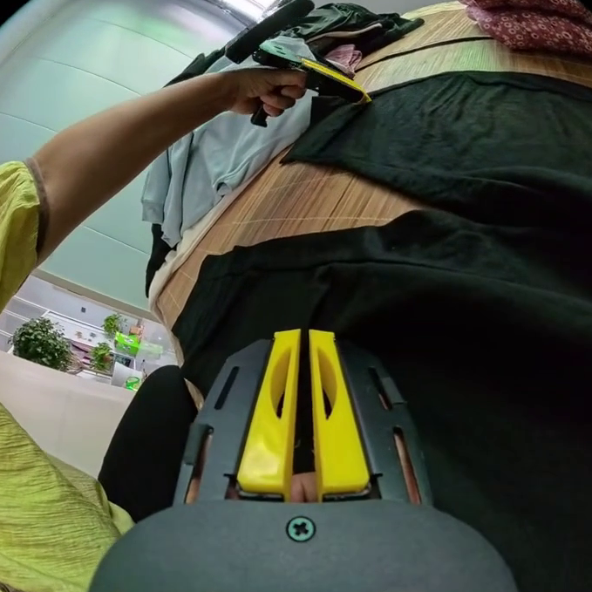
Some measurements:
camera range to the spot at <441, 161> = 8.1 inches
estimated depth of the spot at <451, 438> = 4.0 inches
distance between the spot at <477, 442> and the spot at <171, 407> = 17.3 inches
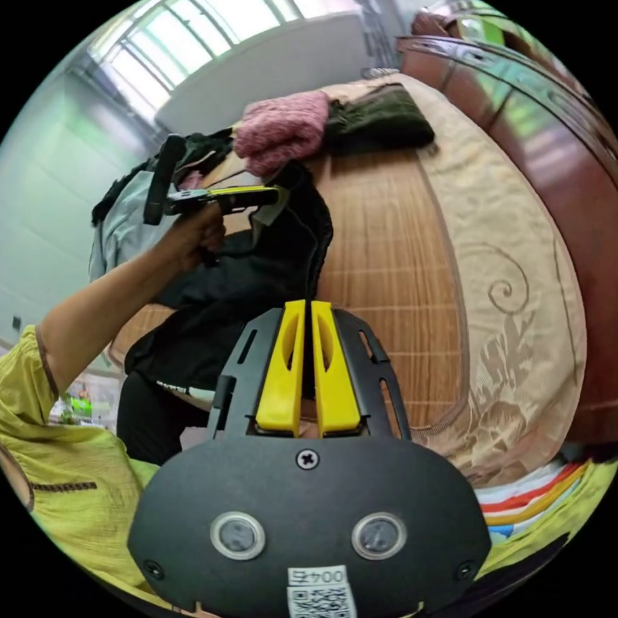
camera range to the spot at <147, 392> = 20.1 inches
estimated depth of the spot at <397, 185> = 17.0 inches
distance between the spot at <249, 236> and the spot at <455, 428> = 26.4 inches
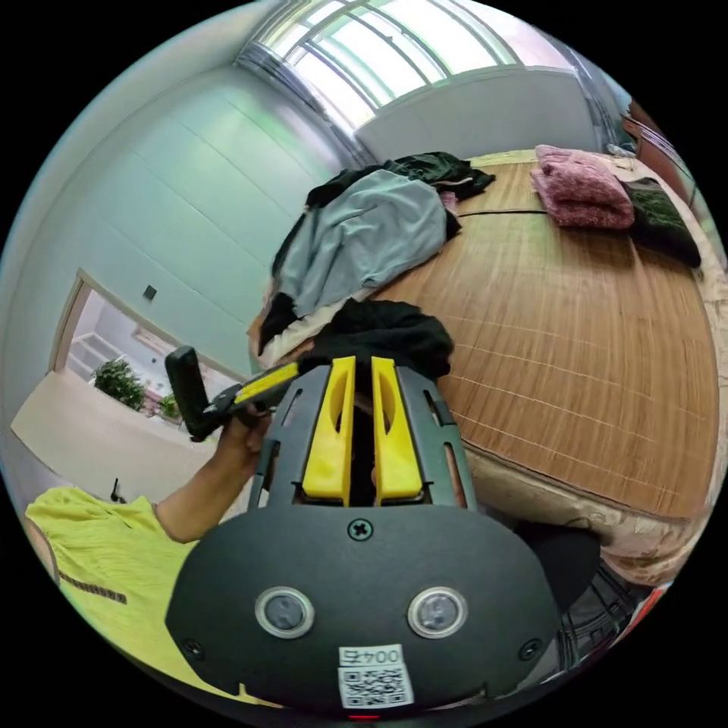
camera range to the spot at <407, 202> = 24.9 inches
estimated depth of the spot at <500, 368> = 15.6 inches
distance between the spot at <332, 221> and the spot at <500, 368> = 29.7 inches
